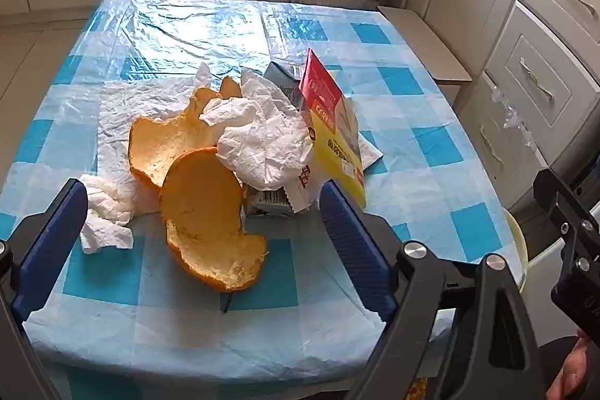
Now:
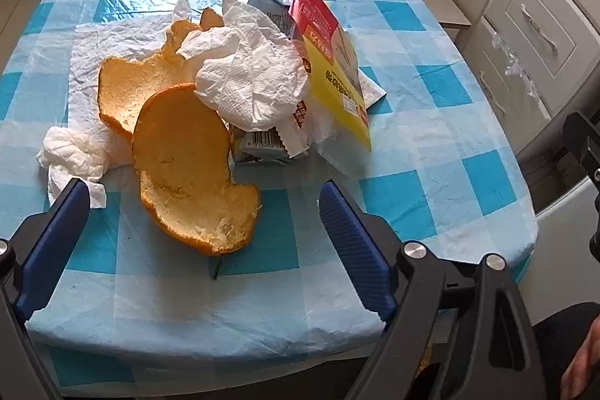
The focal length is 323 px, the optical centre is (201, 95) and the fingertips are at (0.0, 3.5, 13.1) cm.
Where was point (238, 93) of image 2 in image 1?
[253, 158]
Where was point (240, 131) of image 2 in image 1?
[252, 189]
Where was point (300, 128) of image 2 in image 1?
[304, 188]
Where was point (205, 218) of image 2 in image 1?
[219, 261]
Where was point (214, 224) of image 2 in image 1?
[227, 266]
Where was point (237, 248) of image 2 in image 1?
[246, 286]
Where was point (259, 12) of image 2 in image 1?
[273, 85]
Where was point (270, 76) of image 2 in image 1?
[281, 144]
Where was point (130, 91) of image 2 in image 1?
[155, 147]
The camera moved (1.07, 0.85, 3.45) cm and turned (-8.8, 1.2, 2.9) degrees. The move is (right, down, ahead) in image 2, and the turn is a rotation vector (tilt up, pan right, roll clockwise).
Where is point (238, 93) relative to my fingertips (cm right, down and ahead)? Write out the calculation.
In image 1: (253, 158)
Lens distortion: too large to triangulate
Estimated depth: about 18.1 cm
Right of the camera = (x - centre x) * depth / focal length = (238 - 201) * 18.1 / 323 = 2.1 cm
Down from the camera = (y - centre y) * depth / focal length = (93 - 95) * 18.1 / 323 = -0.1 cm
From the fingertips = (right, down, depth) - fingertips = (2.1, -0.1, 18.1) - (0.0, 3.5, 13.1) = (2.1, -3.6, 5.0) cm
If I closed now, would that point be between the fingertips? no
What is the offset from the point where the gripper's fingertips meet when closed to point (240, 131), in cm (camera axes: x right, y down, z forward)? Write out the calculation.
In image 1: (252, 189)
Lens distortion: small
With the camera's turn undone = (252, 189) rotated by (8.8, -1.2, -2.9) degrees = (247, 135)
Shift in x = 247 - 240 = 7 px, too small to triangulate
Estimated depth: about 18.9 cm
Right of the camera = (x - centre x) * depth / focal length = (240 - 201) * 18.9 / 323 = 2.3 cm
Down from the camera = (y - centre y) * depth / focal length = (131 - 95) * 18.9 / 323 = 2.1 cm
From the fingertips = (right, down, depth) - fingertips = (2.3, 2.1, 18.9) - (0.0, 3.5, 13.1) = (2.3, -1.4, 5.8) cm
If I closed now, would that point be between the fingertips? no
